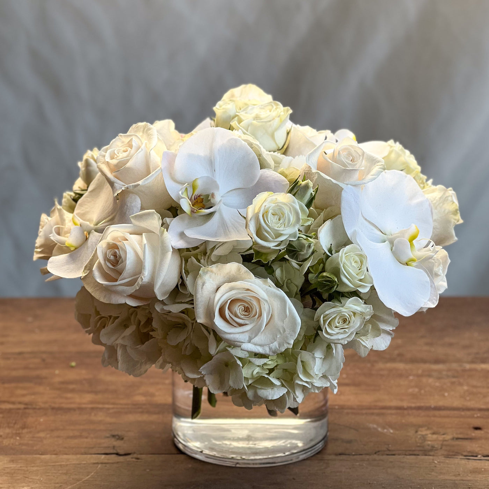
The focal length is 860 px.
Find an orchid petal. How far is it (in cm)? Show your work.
Position in the image: (216, 160)
Edge pixels: (177, 154), (258, 167)
Size in pixels = √((258 - 177)² + (167 - 154)²) = 82 px
Actual size ≈ 5.6 cm
Distance from the camera = focal length × actual size / size in pixels = 860 × 5.6 / 82 = 58.7 cm
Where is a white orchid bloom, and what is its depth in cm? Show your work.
Position in the image: (392, 236)
Edge pixels: (377, 178), (410, 314)
Size in pixels = √((410 - 377)² + (314 - 178)²) = 140 px
Actual size ≈ 9.7 cm
Distance from the camera = focal length × actual size / size in pixels = 860 × 9.7 / 140 = 59.6 cm
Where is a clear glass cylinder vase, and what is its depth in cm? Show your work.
Position in the image: (246, 429)
Edge pixels: (172, 423), (327, 435)
Size in pixels = √((327 - 172)² + (435 - 423)²) = 155 px
Actual size ≈ 12.3 cm
Distance from the camera = focal length × actual size / size in pixels = 860 × 12.3 / 155 = 68.2 cm
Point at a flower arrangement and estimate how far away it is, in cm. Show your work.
Position in the image: (248, 249)
Edge pixels: (36, 252), (453, 240)
Size in pixels = √((453 - 36)² + (252 - 240)²) = 417 px
Actual size ≈ 28.5 cm
Distance from the camera = focal length × actual size / size in pixels = 860 × 28.5 / 417 = 58.8 cm
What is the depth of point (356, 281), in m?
0.569
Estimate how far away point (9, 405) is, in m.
0.780
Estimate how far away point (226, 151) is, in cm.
58.8
